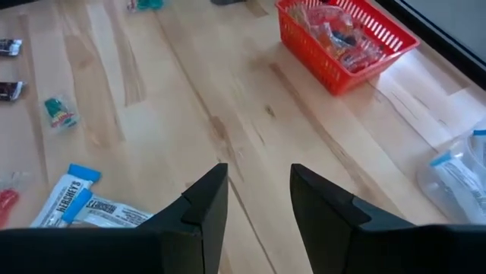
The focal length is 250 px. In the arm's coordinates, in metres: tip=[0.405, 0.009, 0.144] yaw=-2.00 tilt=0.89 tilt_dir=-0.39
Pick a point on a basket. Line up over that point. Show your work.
Basket: at (339, 80)
Spot straight below the gripper: (258, 233)
Gap right in the image ≈ 0.097 m
Gap up in the image ≈ 0.162 m
Image right, in the arm's axes = (cos(yaw), sin(yaw)) = (cos(-2.00), sin(-2.00)) = (-0.416, -0.909)
Image up, in the arm's axes = (-sin(yaw), cos(yaw)) = (0.909, -0.416)
Move = gap right · image right + gap up · image up = 0.097 · (-0.416, -0.909) + 0.162 · (0.909, -0.416) = (0.107, -0.156) m
New position = tip + move = (0.405, 0.009) + (0.107, -0.156) = (0.512, -0.147) m
Distance to move = √(0.107² + (-0.156)²) = 0.189 m
Lined up already (within 0.02 m)? 0.189 ≥ 0.02, so no
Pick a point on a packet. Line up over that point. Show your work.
Packet: at (81, 176)
Spot straight below the gripper: (258, 233)
Gap right in the image ≈ -0.185 m
Gap up in the image ≈ 0.053 m
Image right, in the arm's axes = (cos(yaw), sin(yaw)) = (cos(-2.00), sin(-2.00)) = (-0.416, -0.909)
Image up, in the arm's axes = (-sin(yaw), cos(yaw)) = (0.909, -0.416)
Move = gap right · image right + gap up · image up = -0.185 · (-0.416, -0.909) + 0.053 · (0.909, -0.416) = (0.125, 0.146) m
New position = tip + move = (0.405, 0.009) + (0.125, 0.146) = (0.530, 0.155) m
Distance to move = √(0.125² + 0.146²) = 0.192 m
Lined up already (within 0.02 m)? 0.192 ≥ 0.02, so no
